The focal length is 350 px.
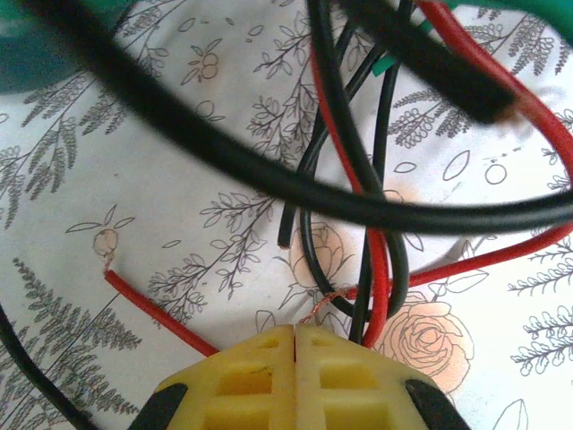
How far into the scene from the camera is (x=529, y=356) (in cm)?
9.4

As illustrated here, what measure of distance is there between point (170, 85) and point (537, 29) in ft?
0.378

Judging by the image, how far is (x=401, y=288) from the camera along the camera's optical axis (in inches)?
3.24

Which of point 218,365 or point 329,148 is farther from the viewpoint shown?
point 329,148

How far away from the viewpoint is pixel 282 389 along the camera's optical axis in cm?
6.2

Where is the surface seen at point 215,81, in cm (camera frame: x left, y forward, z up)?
(2.4, 11.2, 4.3)

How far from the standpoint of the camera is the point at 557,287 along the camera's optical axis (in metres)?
0.095

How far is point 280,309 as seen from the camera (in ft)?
0.331

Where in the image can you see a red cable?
(380,269)

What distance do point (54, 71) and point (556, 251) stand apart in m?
0.155

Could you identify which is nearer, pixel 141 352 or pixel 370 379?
pixel 370 379

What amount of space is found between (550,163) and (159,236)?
0.385 ft

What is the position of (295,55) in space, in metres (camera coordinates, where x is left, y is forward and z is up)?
(-0.002, 0.110, 0.051)

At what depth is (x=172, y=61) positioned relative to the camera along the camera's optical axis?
114 mm

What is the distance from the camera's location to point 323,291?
0.326 ft

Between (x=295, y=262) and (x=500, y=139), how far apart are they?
0.070 metres

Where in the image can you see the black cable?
(224, 152)

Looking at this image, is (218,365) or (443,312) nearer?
(218,365)

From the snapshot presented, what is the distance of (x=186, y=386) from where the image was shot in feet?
0.209
